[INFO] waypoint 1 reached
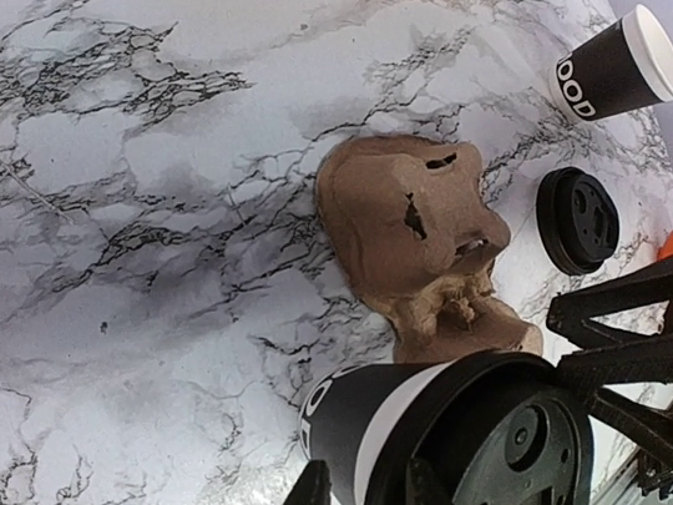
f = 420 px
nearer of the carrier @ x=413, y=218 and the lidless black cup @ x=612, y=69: the carrier
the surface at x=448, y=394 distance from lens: 10.0 centimeters
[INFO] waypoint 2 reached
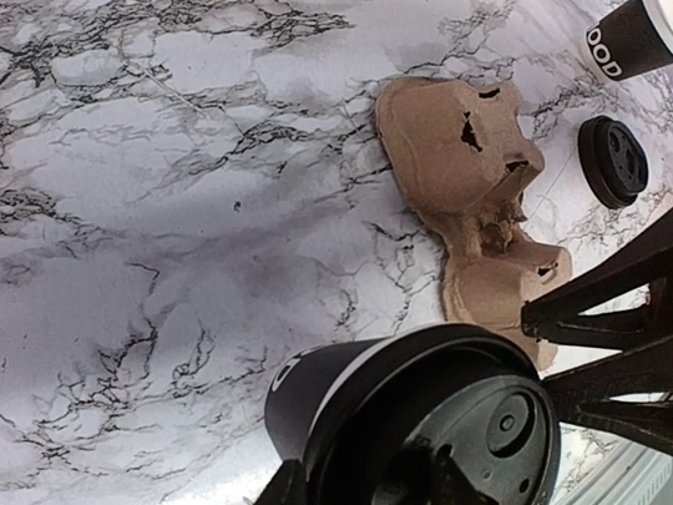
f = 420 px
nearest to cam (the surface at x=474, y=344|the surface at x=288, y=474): the surface at x=288, y=474
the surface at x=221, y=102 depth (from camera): 21.0 centimeters
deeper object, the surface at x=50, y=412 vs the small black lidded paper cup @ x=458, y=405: the surface at x=50, y=412
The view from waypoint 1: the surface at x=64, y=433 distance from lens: 15.4 centimeters
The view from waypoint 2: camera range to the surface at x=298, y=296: 21.3 centimeters
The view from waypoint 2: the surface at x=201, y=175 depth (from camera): 20.2 centimeters
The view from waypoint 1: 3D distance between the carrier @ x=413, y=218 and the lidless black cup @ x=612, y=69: 23.7 centimeters
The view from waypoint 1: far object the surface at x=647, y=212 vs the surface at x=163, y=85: the surface at x=647, y=212
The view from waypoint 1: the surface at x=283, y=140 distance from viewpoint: 21.8 centimeters
